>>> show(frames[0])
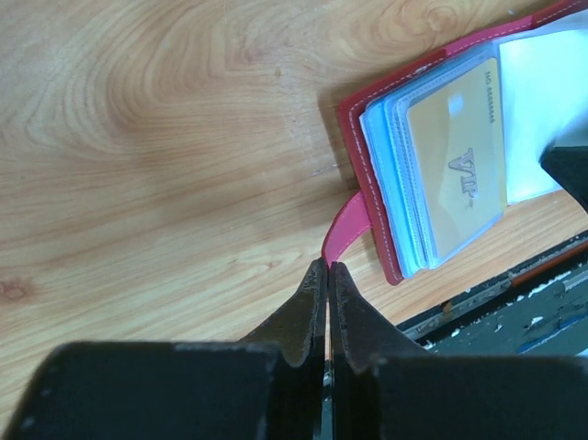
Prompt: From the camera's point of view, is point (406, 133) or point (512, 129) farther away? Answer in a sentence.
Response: Comparing how far point (512, 129) and point (406, 133) are from the camera, the farther is point (512, 129).

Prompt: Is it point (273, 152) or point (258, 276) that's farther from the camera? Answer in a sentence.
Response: Looking at point (273, 152) and point (258, 276), the one further back is point (258, 276).

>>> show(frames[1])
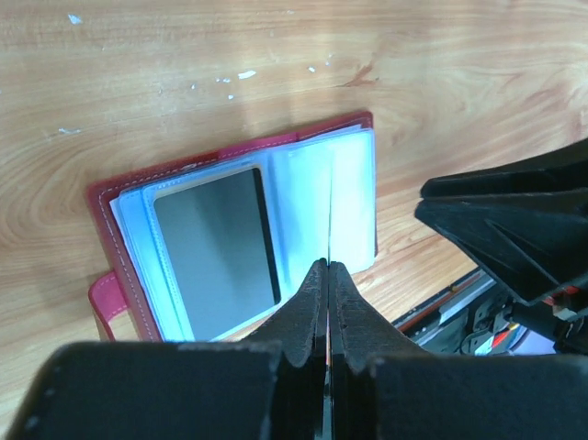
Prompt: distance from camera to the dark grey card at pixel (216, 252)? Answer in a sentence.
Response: The distance from the camera to the dark grey card at pixel (216, 252) is 201 mm.

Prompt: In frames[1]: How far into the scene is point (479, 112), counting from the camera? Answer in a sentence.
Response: In camera coordinates, point (479, 112) has a depth of 308 mm.

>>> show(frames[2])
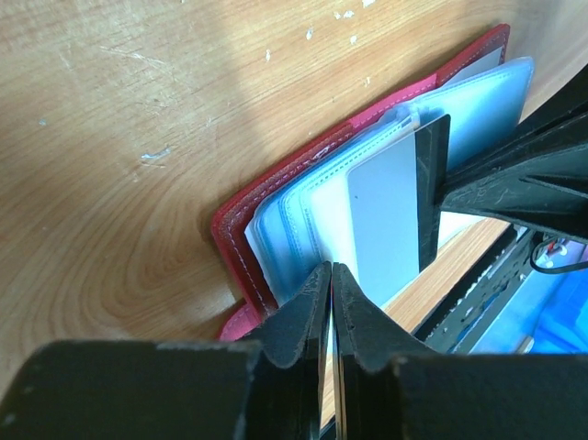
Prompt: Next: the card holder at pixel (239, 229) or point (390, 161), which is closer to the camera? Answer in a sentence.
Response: From the camera's viewpoint, the closer of the card holder at pixel (239, 229) and point (390, 161) is the card holder at pixel (239, 229).

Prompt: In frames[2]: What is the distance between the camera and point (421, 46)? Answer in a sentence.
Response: In camera coordinates, point (421, 46) has a depth of 143 mm.

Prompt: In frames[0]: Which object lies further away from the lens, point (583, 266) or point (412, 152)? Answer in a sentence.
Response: From the camera's viewpoint, the farther of point (583, 266) and point (412, 152) is point (583, 266).

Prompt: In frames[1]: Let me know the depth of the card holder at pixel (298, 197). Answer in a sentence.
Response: Seen from the camera, the card holder at pixel (298, 197) lies at a depth of 220 mm.

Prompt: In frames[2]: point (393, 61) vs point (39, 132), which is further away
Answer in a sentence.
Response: Ranking point (393, 61) and point (39, 132) by depth, the farther comes out as point (393, 61).

